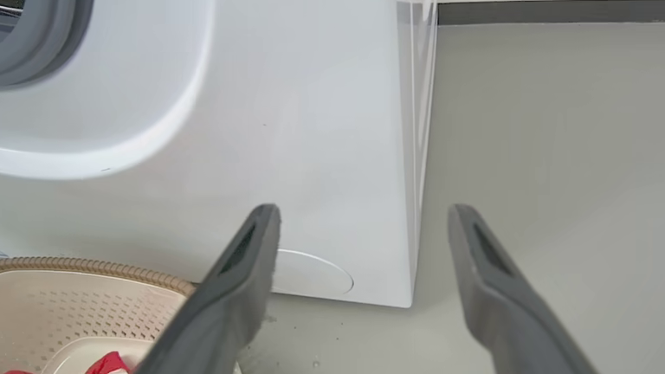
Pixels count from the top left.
**Question:** Has the point at 222,234 got more than 83 cm of space between it and the camera? True or false?
**Answer:** False

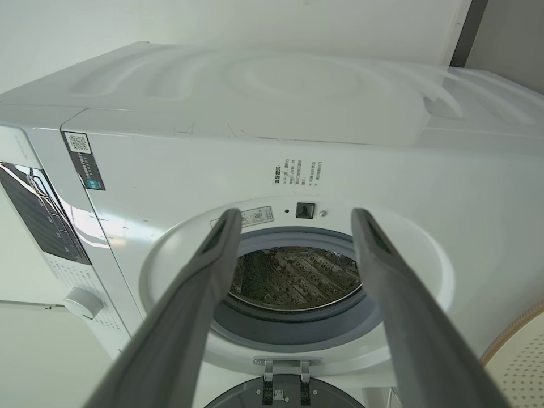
**Question:** Has the point at 226,179 got more than 10 cm of space between it and the camera? True or false?
**Answer:** True

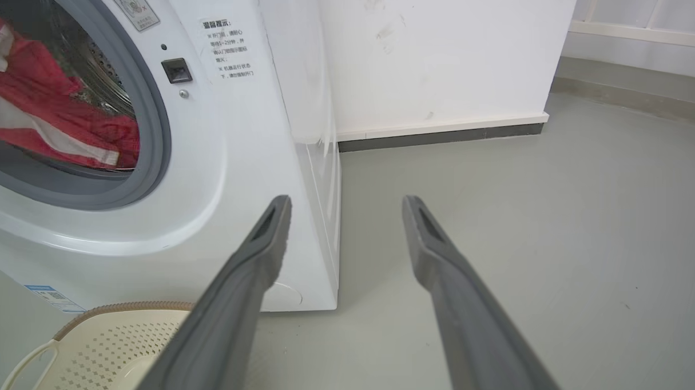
**Question:** Has the point at 253,180 got more than 18 cm of space between it and the camera? True or false?
**Answer:** True

